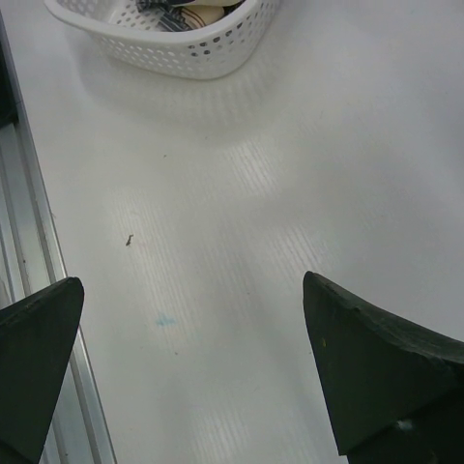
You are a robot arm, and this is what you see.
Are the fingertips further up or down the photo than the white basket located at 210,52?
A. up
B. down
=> B
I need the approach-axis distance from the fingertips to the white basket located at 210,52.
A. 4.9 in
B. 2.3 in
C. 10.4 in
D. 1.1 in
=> C
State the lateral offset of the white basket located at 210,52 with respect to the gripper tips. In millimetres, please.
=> 11 mm to the right
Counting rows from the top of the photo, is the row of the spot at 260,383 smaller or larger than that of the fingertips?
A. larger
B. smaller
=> A
